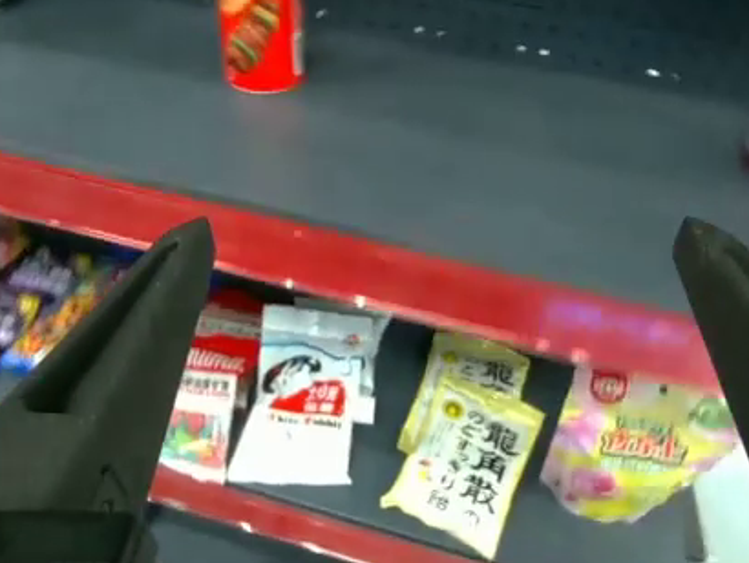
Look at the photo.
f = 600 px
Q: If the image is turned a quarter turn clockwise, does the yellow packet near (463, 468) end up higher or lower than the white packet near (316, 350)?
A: lower
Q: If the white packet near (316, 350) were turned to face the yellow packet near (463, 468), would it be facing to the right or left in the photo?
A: right
